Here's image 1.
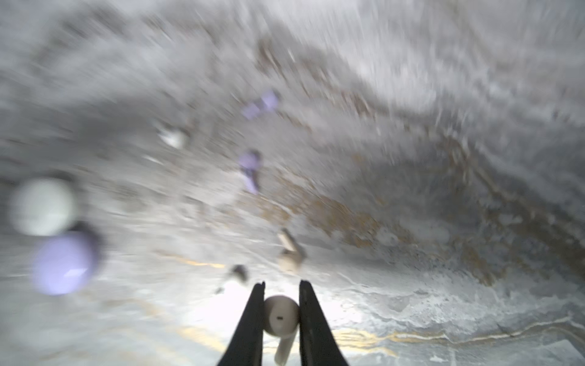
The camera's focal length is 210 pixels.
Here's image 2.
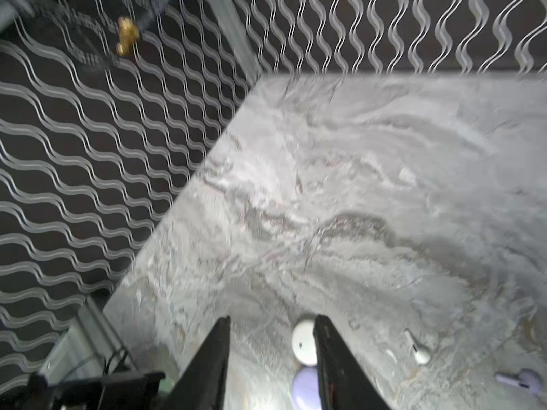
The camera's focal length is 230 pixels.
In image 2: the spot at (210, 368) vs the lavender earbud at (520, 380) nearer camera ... spot at (210, 368)
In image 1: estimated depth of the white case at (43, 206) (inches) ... 7
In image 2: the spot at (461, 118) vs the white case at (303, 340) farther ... spot at (461, 118)
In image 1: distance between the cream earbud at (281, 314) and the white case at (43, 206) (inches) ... 9
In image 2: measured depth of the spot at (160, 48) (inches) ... 20
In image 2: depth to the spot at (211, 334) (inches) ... 3
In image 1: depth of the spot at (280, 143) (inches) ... 7
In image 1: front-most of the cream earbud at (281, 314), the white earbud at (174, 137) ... cream earbud
